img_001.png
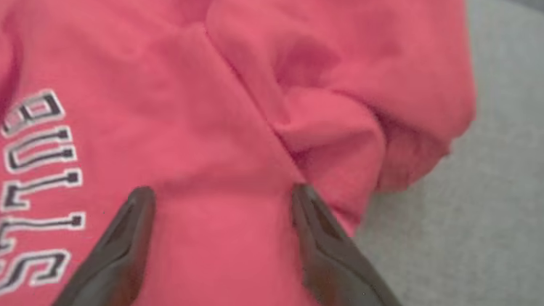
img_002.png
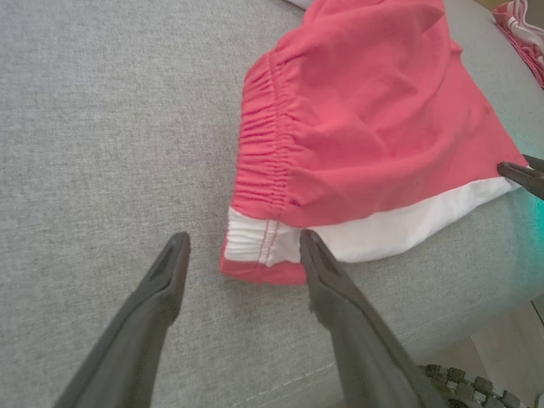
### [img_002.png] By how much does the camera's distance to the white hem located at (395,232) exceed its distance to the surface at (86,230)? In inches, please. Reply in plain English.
About 2.2 inches.

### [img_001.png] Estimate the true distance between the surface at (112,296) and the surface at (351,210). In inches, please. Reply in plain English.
I'd say 2.7 inches.

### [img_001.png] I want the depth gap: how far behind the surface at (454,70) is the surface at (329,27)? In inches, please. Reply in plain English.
Just about 1.0 inches.

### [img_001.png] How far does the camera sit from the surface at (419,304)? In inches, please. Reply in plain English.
4.5 inches from the camera.

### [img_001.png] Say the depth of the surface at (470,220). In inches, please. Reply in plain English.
5.2 inches from the camera.

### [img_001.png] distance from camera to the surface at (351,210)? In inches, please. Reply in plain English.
Somewhere near 4.2 inches.

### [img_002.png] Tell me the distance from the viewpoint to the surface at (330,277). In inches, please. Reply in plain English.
The camera is 3.3 inches from the surface at (330,277).

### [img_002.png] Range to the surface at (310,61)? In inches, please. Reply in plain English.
Maybe 4.5 inches.

